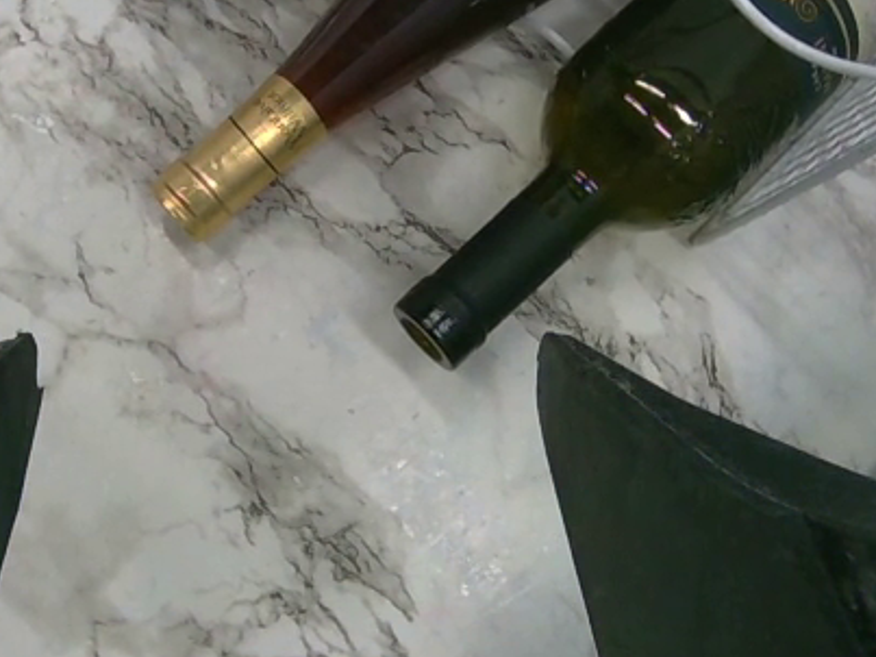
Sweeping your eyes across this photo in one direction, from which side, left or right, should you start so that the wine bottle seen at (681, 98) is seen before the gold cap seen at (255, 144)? right
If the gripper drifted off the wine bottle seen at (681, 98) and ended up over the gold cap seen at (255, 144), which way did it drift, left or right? left
